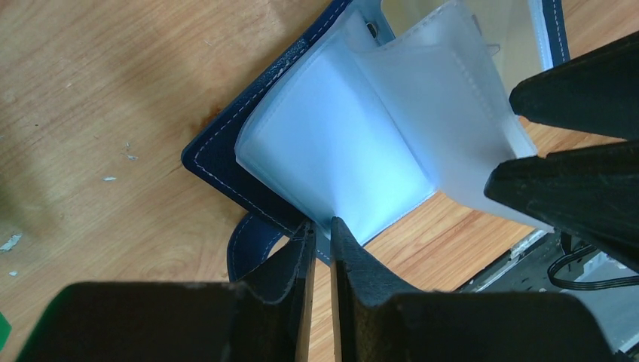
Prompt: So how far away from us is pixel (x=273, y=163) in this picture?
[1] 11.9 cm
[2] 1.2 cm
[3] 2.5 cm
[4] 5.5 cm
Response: [1] 11.9 cm

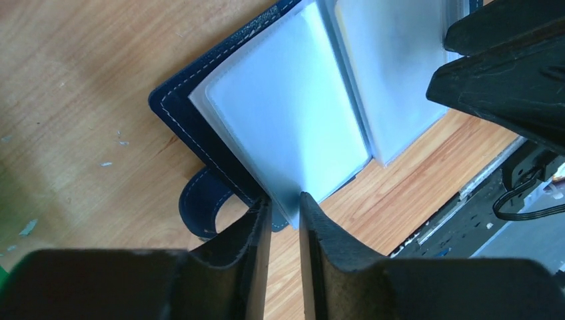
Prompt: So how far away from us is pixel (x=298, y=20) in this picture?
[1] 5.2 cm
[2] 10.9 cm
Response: [2] 10.9 cm

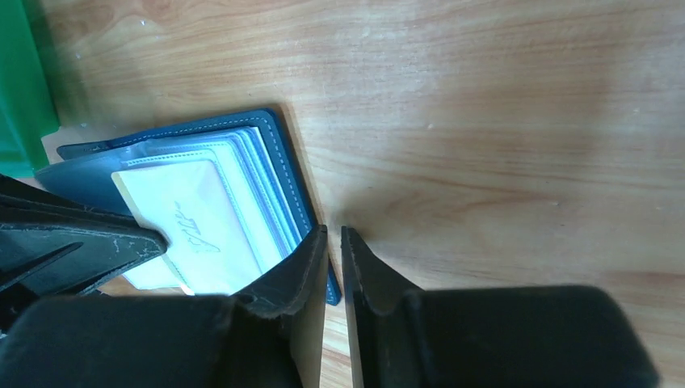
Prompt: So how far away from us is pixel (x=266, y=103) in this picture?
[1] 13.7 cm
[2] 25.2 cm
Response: [1] 13.7 cm

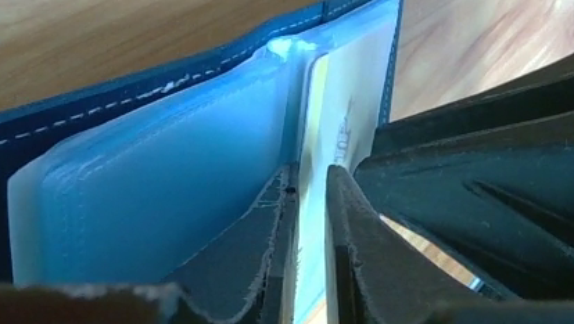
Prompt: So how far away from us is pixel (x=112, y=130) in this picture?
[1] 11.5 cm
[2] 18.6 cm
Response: [1] 11.5 cm

